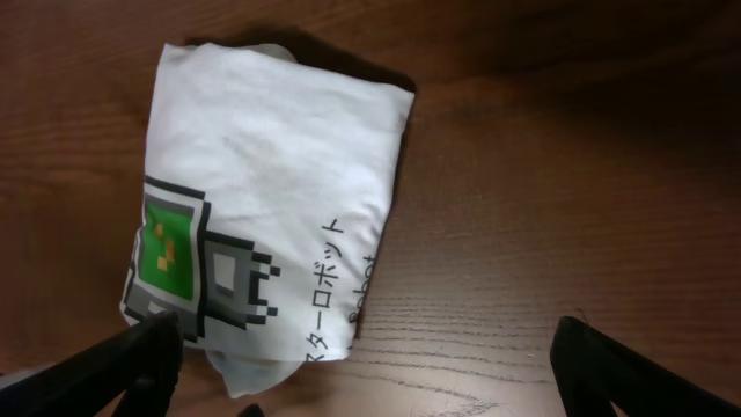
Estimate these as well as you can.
For this image, determine the depth of the folded white T-shirt. It's 9.3 inches away.
Ignore everything else; how wide is the folded white T-shirt? Just about 6.7 inches.
Depth reading at the wooden desk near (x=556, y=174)? About 8.5 inches from the camera.
How long does the folded white T-shirt measure from end to end? around 10.5 inches
